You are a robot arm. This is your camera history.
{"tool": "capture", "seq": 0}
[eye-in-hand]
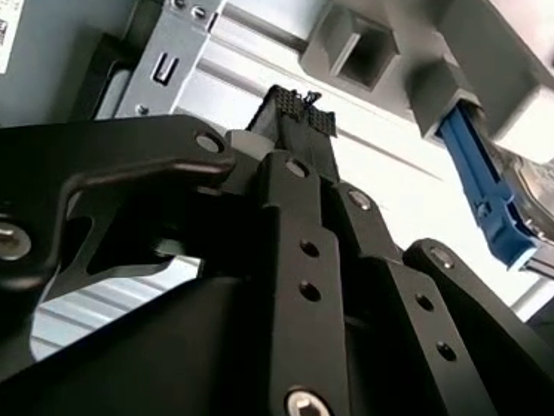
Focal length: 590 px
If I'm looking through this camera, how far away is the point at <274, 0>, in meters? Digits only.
0.344
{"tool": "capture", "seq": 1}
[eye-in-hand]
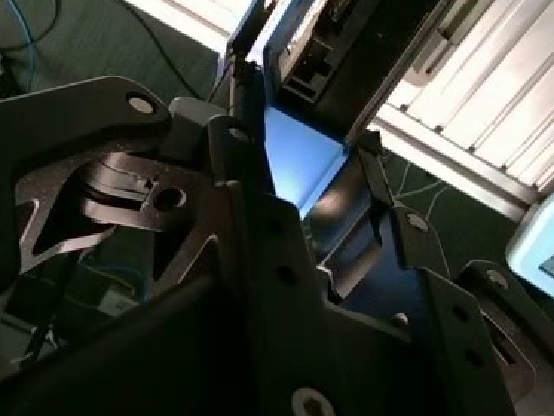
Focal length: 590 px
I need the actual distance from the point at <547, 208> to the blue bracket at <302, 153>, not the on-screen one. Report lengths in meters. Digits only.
0.474
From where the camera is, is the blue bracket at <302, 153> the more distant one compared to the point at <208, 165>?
yes
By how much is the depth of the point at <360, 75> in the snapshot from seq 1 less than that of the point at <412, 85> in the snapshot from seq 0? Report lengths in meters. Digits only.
0.234
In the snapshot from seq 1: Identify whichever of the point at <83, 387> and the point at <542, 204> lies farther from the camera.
point at <542, 204>
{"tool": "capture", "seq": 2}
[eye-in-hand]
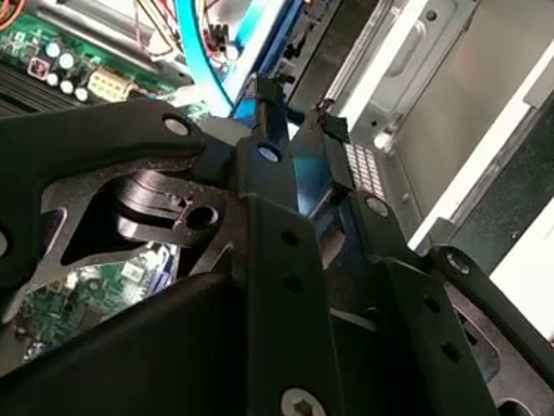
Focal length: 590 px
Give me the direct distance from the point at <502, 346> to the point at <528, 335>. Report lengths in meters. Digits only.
0.006
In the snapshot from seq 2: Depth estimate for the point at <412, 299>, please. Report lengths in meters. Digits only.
0.096
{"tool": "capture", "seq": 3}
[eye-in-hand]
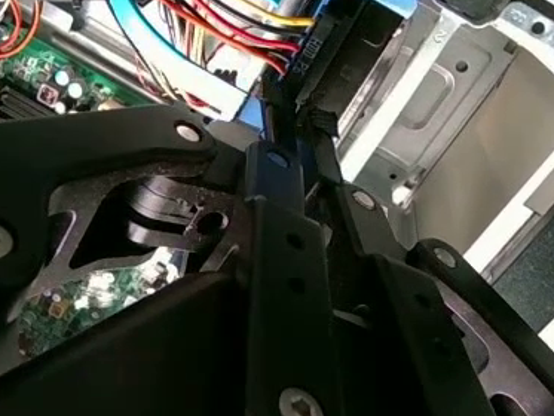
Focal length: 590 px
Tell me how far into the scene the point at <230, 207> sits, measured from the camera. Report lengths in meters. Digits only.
0.113
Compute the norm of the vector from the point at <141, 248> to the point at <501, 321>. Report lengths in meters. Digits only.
0.069
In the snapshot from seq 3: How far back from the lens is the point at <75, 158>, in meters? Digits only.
0.089
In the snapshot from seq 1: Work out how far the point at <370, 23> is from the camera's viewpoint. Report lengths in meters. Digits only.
0.133
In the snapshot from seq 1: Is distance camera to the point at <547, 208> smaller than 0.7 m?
yes
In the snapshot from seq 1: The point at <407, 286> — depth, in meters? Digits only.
0.104
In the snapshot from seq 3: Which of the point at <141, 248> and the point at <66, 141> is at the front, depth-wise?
point at <66, 141>
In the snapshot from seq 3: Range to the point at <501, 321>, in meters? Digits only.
0.112
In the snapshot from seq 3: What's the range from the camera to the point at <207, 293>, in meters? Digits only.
0.086
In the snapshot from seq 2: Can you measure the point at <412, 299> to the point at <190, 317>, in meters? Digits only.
0.037
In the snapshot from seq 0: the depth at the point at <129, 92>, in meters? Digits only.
0.195
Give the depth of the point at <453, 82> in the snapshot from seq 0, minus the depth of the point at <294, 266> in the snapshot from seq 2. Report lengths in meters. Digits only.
0.249
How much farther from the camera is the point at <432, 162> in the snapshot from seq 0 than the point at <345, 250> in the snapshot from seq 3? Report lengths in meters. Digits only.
0.299
